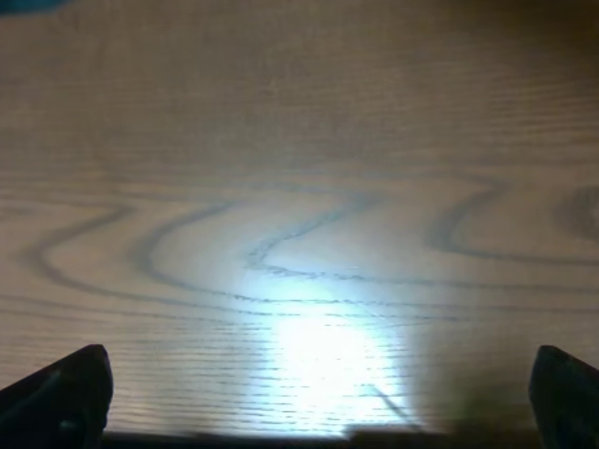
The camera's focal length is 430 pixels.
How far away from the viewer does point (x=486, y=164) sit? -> 29.5 centimeters
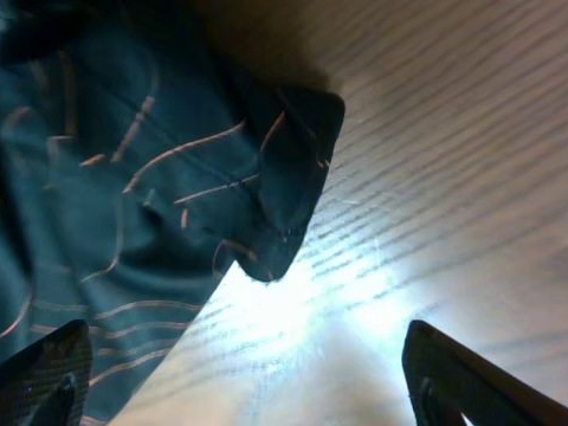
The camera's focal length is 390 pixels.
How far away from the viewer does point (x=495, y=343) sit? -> 19.0 centimeters
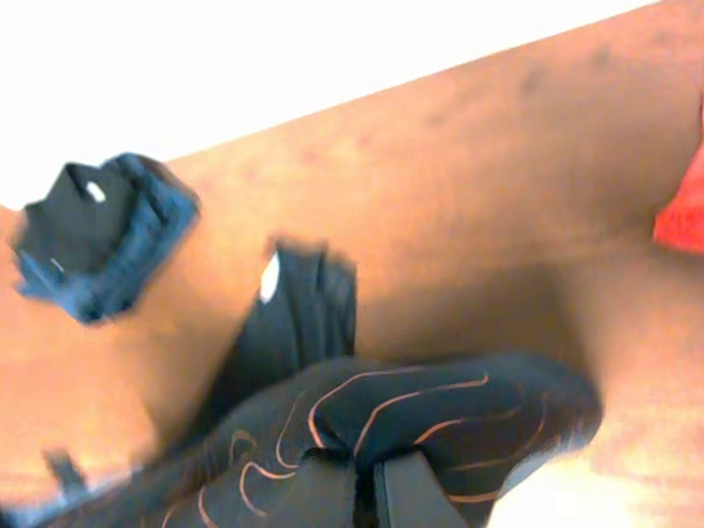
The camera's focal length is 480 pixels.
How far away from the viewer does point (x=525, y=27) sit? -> 65.0 centimeters
